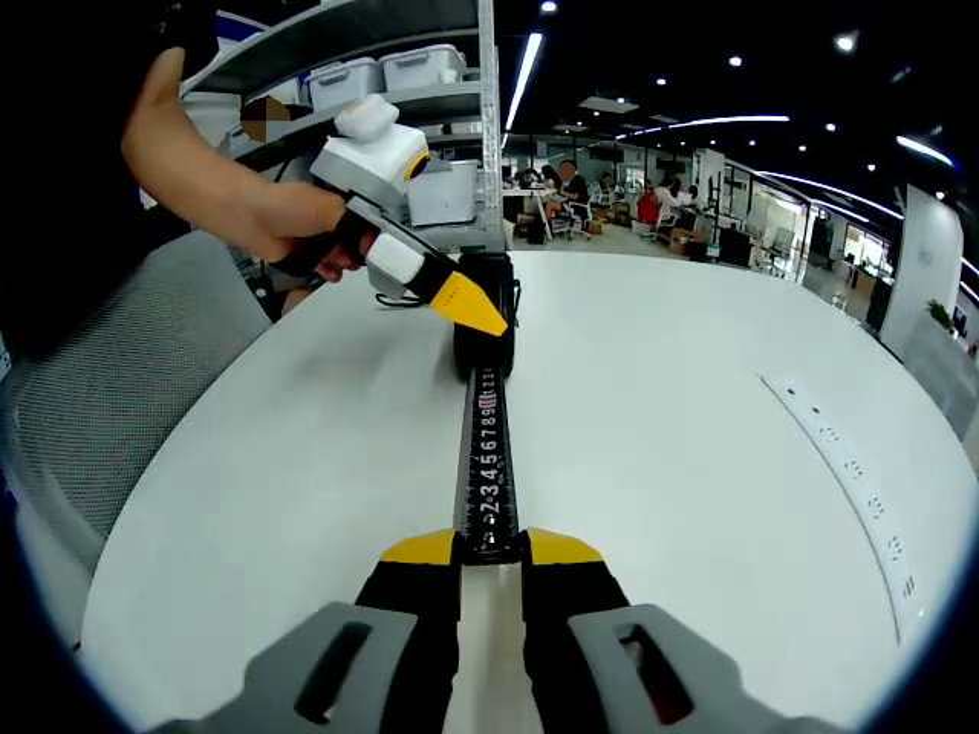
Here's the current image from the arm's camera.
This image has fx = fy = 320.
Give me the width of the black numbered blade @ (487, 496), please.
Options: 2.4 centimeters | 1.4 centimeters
2.4 centimeters
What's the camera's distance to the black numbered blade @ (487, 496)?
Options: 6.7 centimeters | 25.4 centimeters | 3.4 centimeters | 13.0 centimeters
13.0 centimeters
